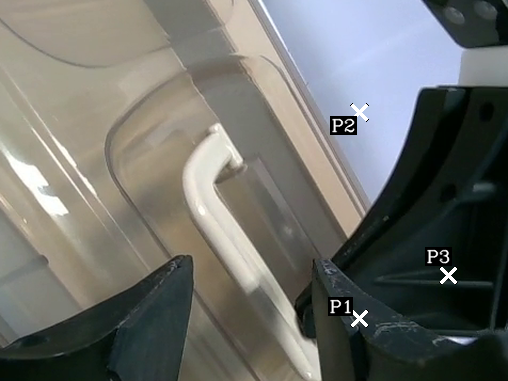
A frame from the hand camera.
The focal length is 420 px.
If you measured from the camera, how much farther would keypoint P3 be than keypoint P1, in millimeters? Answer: 84 mm
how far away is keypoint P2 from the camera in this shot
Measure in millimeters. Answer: 721 mm
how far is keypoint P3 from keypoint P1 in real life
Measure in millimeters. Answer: 103 mm
